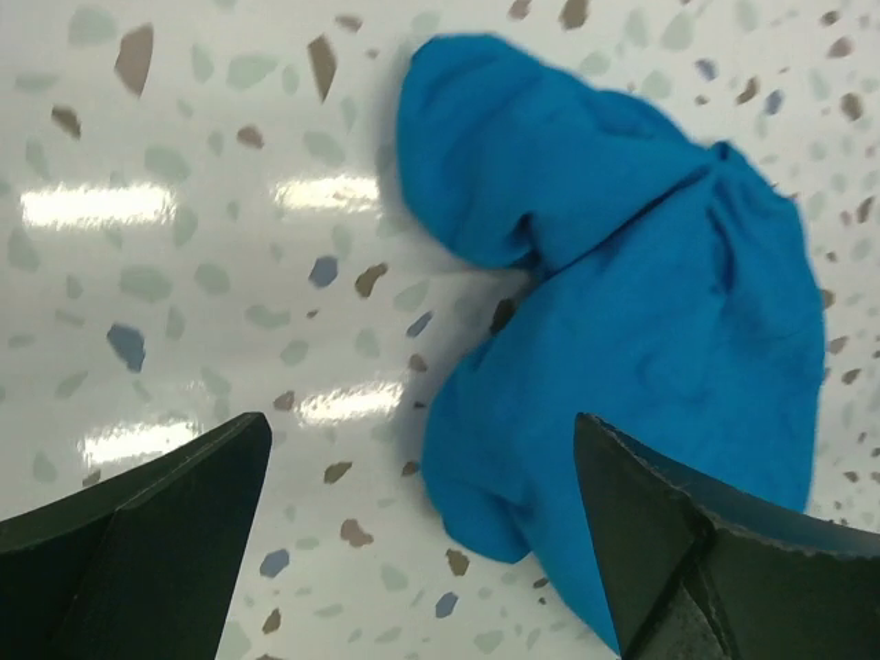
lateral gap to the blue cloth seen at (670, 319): 12 centimeters right
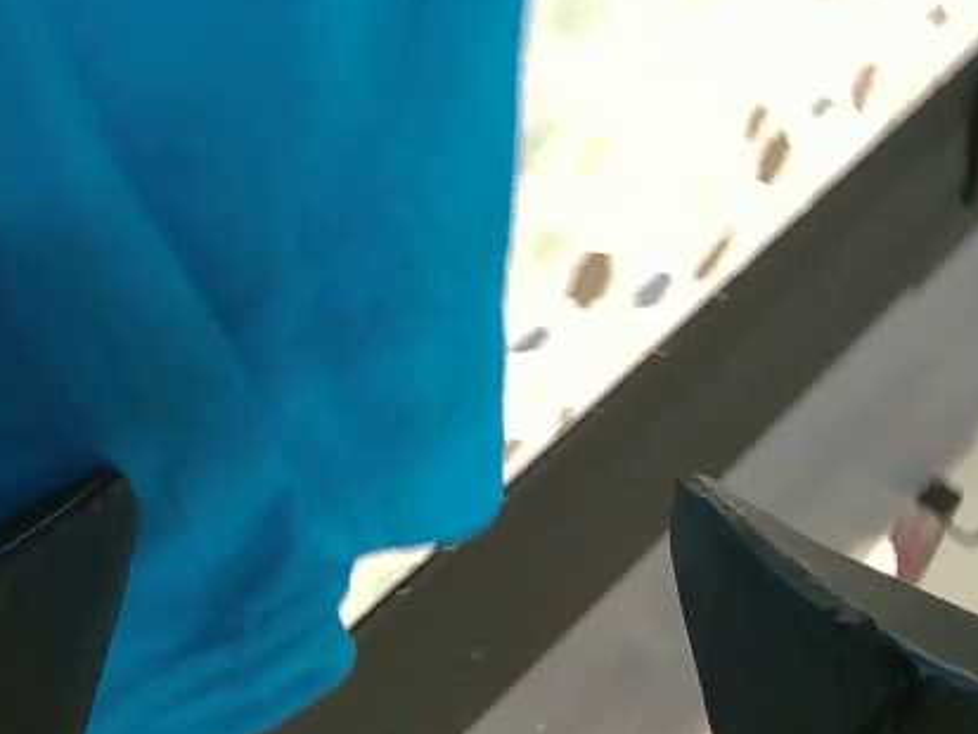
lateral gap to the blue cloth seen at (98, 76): 4 centimeters left
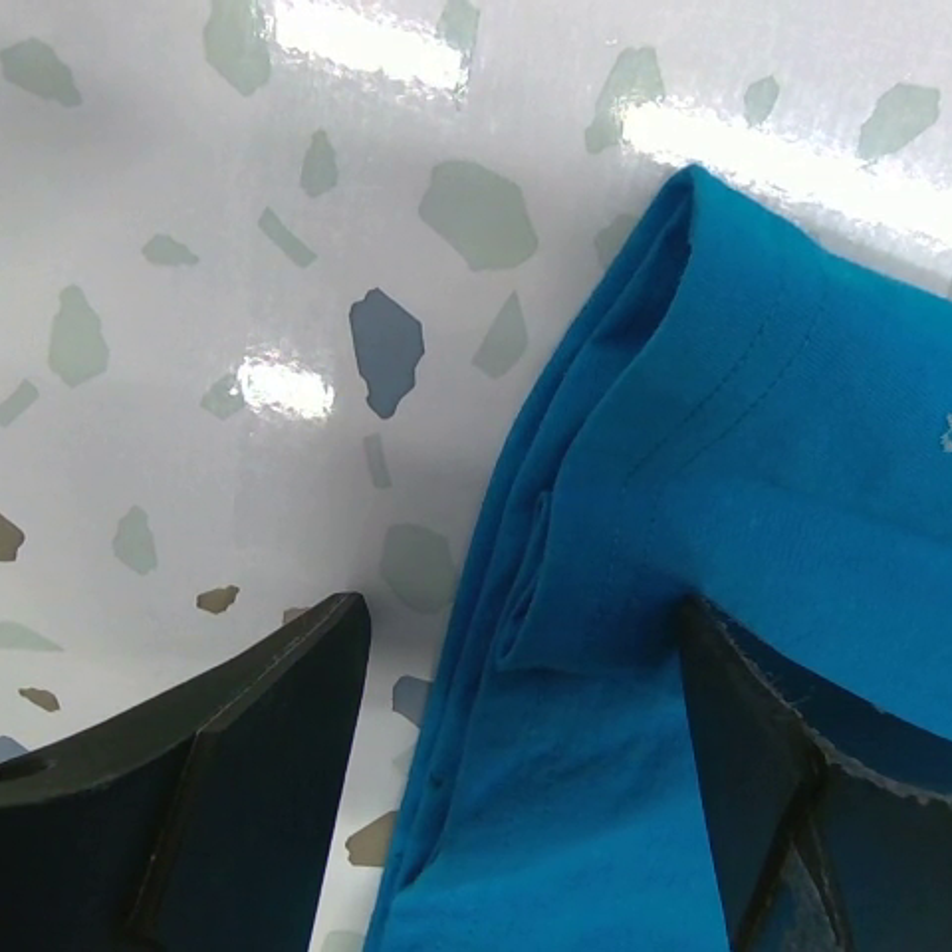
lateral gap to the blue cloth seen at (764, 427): 4 centimeters right
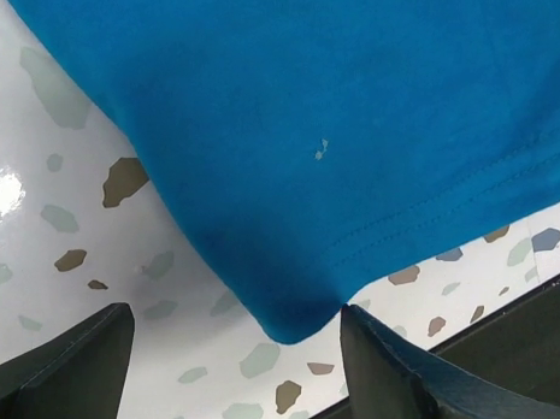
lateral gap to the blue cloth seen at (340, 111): 3 centimeters right
